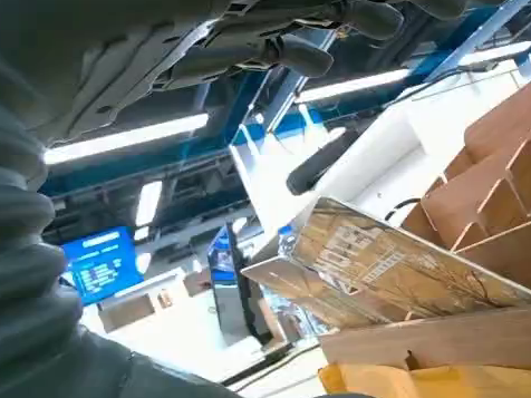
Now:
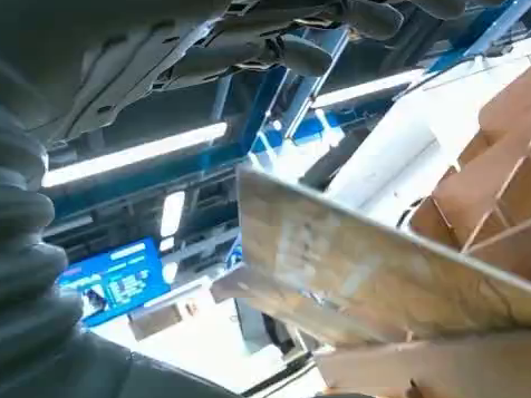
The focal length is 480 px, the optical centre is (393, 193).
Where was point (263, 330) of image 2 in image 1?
[243, 322]
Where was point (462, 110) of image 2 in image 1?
[448, 122]
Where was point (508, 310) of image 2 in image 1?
[485, 294]
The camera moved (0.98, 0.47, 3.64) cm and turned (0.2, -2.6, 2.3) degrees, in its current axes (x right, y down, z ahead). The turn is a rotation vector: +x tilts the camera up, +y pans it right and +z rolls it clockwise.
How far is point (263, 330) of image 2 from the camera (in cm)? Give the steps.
In image 1: (243, 322)
Lens distortion: small
With the camera's turn undone = (243, 322) rotated by (-0.2, 2.6, -2.3) degrees = (272, 328)
Disparity in x = 272 − 263 = 9 px, too small to triangulate
Estimated depth ≈ 130.6 cm
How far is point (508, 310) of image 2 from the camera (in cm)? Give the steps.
In image 1: (485, 294)
Lens distortion: small
With the camera's turn undone = (485, 294) rotated by (-0.2, 2.6, -2.3) degrees = (512, 293)
Disparity in y = 293 − 310 = -17 px
Pixels from centre = 293 − 193 = 100 px
Depth = (focal length × move down − pixels from centre × move ahead) / disparity = (480 × 0.47 − 100 × 3.64) / (-17) = (225.6 − 364) / (-17) = -138.4 / (-17) = 8.1 cm
